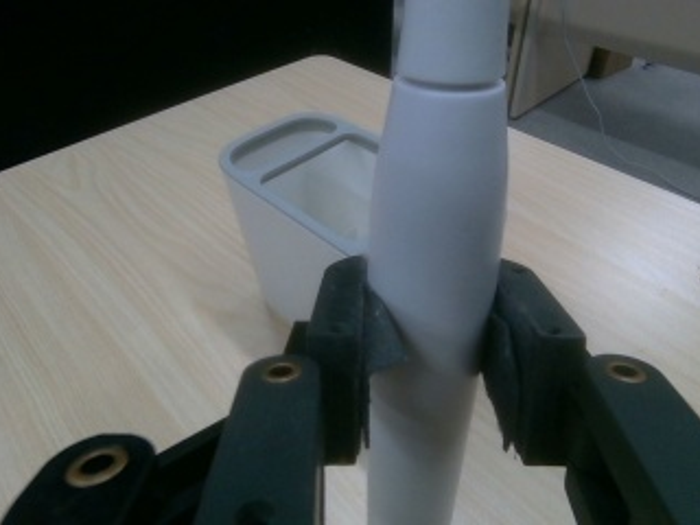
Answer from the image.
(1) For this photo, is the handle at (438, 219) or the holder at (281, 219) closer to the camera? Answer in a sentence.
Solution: In the depth comparison of the handle at (438, 219) and the holder at (281, 219), the closer one is the handle.
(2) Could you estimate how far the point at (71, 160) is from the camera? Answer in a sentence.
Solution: The point at (71, 160) sits 47.7 centimetres from the camera.
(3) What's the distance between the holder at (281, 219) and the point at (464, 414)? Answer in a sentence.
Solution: A string stretched from the holder at (281, 219) to the point at (464, 414) would measure 14.5 centimetres.
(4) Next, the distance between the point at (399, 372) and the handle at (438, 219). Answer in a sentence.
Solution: The point at (399, 372) and the handle at (438, 219) sit about 3.4 centimetres from each other.
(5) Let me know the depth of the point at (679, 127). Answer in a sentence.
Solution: Looking through the camera, the point at (679, 127) is about 163.3 centimetres away.
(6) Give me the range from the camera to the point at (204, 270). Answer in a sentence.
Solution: The distance between the lens and the point at (204, 270) is 35.8 centimetres.
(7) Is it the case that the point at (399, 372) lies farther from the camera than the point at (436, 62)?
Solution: Yes
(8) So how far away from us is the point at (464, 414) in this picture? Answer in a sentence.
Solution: From the lens, the point at (464, 414) is about 10.6 centimetres away.
